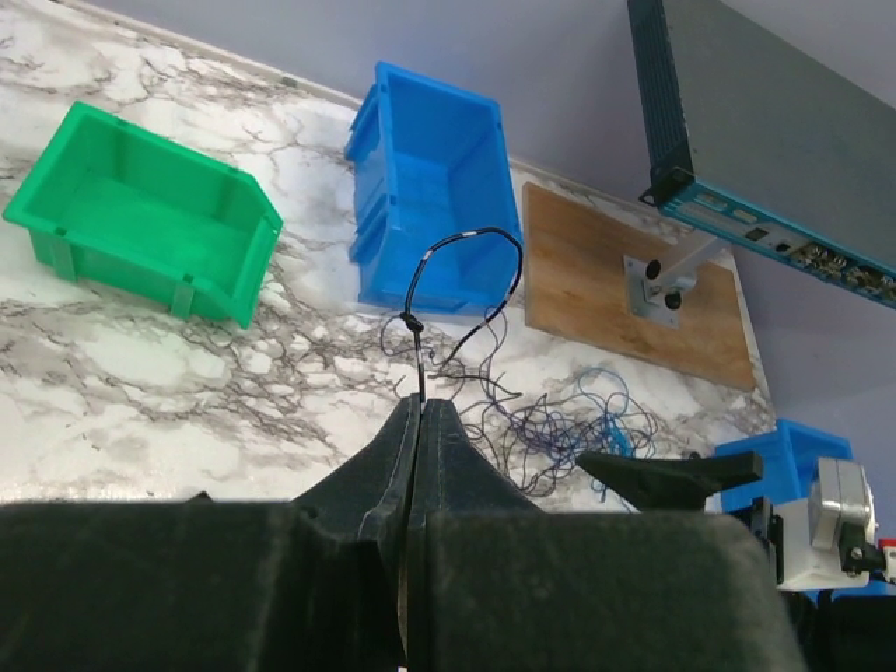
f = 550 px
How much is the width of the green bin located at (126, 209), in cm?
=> Roughly 12.8 centimeters.
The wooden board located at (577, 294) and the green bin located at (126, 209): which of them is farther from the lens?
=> The wooden board.
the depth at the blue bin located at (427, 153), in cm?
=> Roughly 67.9 centimeters.
